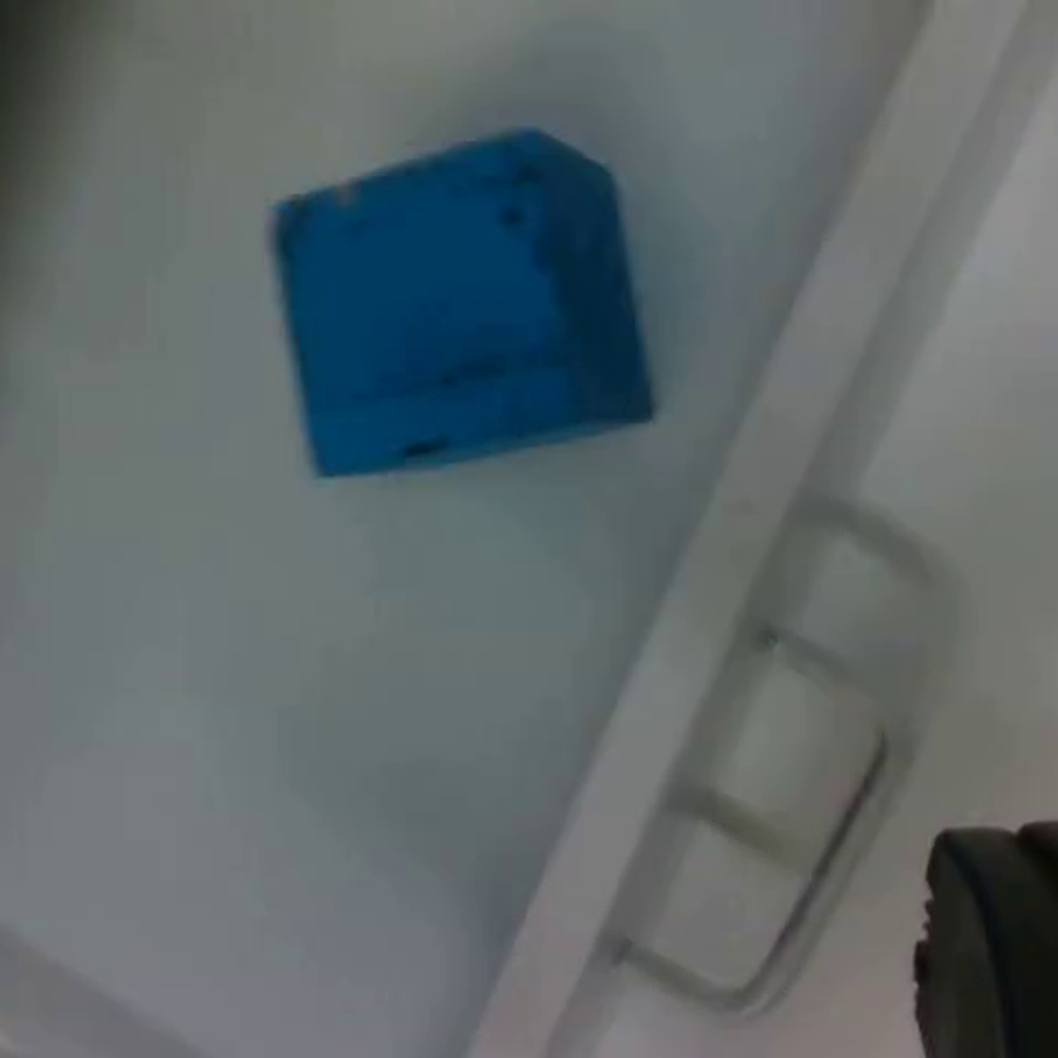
Can I get the width of the blue block? Use centimetres. 7 cm
